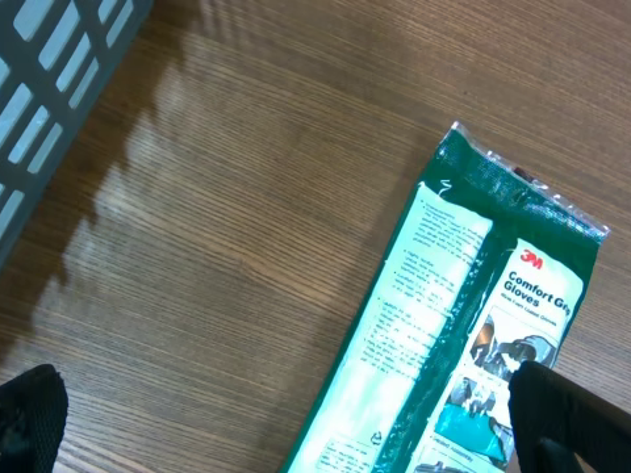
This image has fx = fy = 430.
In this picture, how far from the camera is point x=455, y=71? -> ~30.1 cm
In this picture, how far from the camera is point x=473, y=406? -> ~26.5 cm
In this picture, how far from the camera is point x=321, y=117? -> ~27.8 cm
